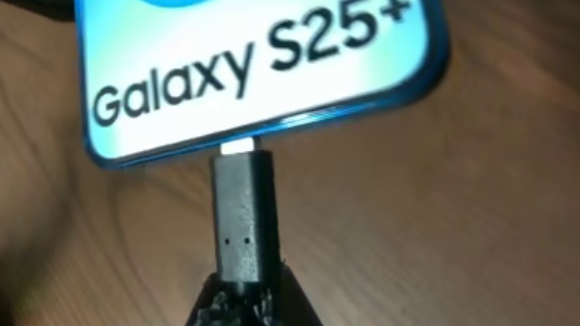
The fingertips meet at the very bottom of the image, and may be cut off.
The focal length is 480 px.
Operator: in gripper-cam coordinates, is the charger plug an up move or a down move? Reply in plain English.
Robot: In this camera frame, the fingers aim at the charger plug once they move up.
